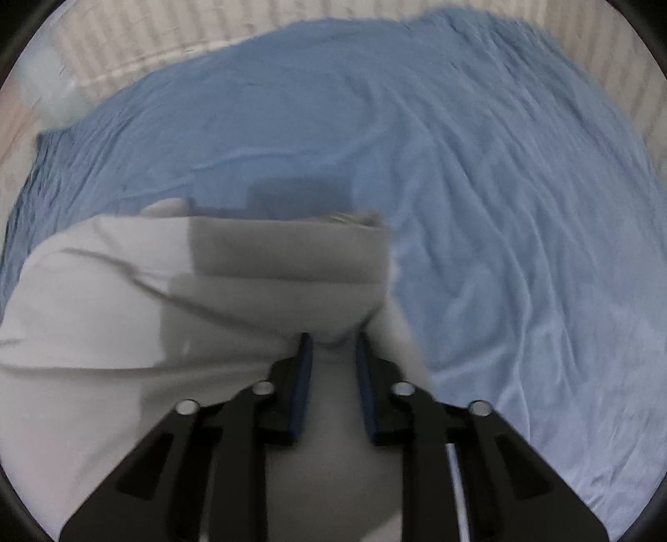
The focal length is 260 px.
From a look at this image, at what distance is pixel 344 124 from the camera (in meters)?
0.261

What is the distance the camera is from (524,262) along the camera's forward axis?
181 millimetres

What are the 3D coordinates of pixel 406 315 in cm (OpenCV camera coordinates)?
(5.2, 3.0, 17.9)

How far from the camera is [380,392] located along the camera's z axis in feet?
0.255

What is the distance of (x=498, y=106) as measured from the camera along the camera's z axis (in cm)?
27.3

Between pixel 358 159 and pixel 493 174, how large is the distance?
145 mm

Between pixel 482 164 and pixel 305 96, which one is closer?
pixel 482 164

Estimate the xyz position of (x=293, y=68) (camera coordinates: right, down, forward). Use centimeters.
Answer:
(-7.3, -36.4, 34.4)

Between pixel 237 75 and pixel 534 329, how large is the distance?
58.6cm

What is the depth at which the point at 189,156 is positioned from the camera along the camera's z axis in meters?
0.274

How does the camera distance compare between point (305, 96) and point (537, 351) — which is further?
point (305, 96)

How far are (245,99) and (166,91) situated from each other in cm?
30.8

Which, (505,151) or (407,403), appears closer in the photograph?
(407,403)

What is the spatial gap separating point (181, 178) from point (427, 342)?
31.4 cm

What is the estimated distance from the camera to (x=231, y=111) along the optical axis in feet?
0.999

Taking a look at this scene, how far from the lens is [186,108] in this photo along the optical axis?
0.333 meters

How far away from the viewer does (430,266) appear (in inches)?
7.50

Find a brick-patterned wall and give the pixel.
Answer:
[167, 42]

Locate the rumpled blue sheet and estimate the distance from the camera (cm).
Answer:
(500, 209), 20.3 cm
